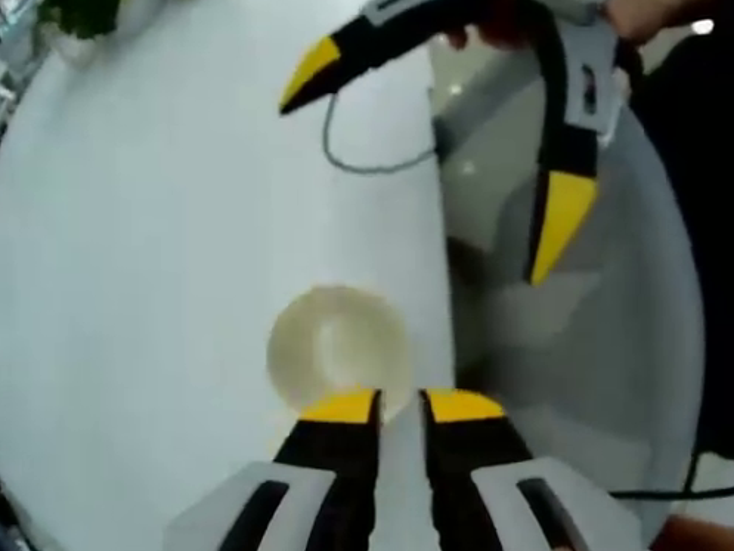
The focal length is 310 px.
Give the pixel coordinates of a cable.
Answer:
[364, 170]

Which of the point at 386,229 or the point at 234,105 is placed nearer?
the point at 386,229

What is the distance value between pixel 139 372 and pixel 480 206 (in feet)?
1.247

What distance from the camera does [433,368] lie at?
0.837ft

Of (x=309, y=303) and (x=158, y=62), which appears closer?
(x=309, y=303)

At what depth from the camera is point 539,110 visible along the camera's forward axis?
0.209 metres

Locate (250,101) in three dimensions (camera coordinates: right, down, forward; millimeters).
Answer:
(-139, -197, 305)

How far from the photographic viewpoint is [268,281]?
26.8 cm

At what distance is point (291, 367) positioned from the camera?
161 millimetres

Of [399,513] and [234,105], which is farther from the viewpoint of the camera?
[234,105]

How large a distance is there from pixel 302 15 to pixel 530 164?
15.31 inches

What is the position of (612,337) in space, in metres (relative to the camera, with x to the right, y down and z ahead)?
(0.173, 0.048, 0.172)

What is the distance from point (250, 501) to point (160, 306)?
278 millimetres

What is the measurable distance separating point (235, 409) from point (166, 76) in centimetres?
44.8

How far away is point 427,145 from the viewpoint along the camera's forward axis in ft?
0.958

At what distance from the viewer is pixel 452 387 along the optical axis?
253 mm

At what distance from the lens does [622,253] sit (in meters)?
0.165

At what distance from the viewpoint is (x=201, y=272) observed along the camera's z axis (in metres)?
0.270
